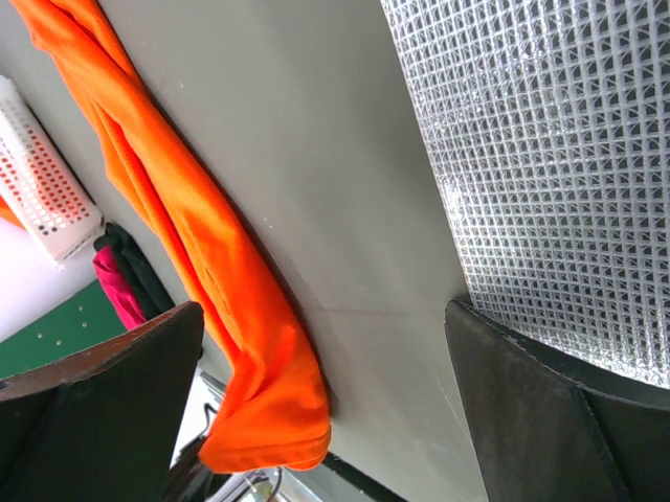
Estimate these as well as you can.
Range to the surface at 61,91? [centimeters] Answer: The camera is 44.3 centimeters from the surface at 61,91.
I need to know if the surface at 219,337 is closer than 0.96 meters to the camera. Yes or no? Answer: Yes
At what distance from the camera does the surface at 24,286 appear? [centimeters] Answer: It's roughly 83.8 centimeters from the lens.
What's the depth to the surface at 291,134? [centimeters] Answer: It's roughly 16.7 centimeters from the lens.
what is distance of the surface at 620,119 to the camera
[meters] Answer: It's about 0.080 meters away.
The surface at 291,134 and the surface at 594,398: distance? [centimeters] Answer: The distance is about 13.7 centimeters.
